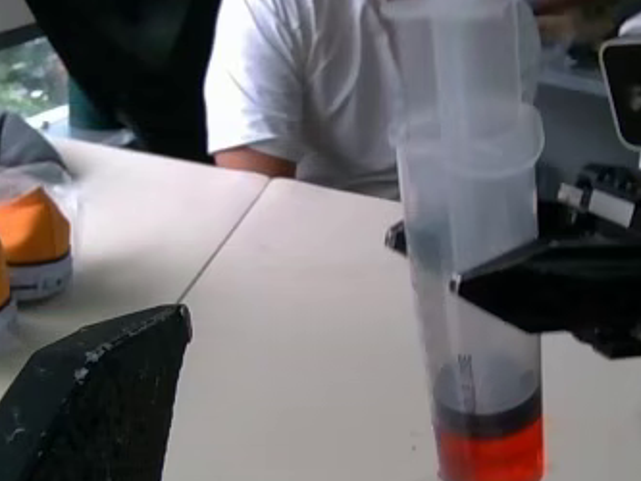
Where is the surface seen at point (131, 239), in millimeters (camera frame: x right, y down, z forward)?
(-149, 0, 619)

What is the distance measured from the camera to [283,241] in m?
0.652

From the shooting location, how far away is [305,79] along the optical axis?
95.1 centimetres

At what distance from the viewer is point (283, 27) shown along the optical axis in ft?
3.015

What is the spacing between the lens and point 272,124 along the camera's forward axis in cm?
93.1

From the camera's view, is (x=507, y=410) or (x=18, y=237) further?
(x=18, y=237)

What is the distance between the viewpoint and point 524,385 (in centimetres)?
23.6

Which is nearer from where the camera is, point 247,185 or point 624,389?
point 624,389

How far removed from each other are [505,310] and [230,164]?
2.484 ft

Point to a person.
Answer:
(380, 27)

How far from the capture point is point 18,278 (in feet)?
1.634

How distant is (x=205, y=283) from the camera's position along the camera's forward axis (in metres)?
0.573

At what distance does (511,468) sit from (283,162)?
732 mm

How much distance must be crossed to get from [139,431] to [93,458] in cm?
1.2

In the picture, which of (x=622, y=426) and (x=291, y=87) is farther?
(x=291, y=87)

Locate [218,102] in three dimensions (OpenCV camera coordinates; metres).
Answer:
(-0.123, -0.167, 0.950)

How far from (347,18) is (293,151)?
0.571 ft

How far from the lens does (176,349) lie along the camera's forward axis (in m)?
0.097
